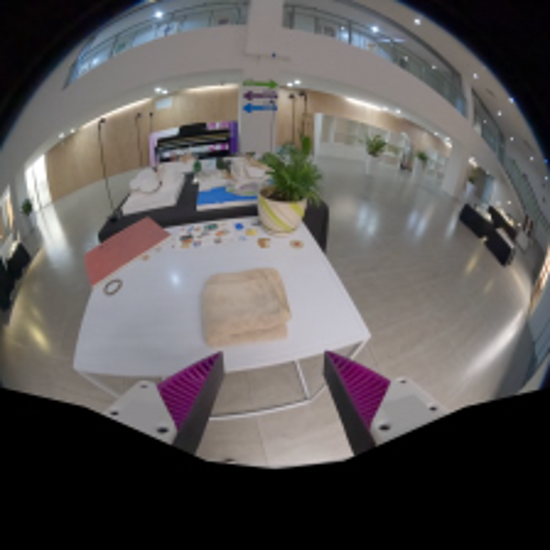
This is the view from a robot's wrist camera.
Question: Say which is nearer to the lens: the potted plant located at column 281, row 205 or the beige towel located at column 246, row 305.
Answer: the beige towel

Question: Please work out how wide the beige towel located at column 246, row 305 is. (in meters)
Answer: 0.205 m

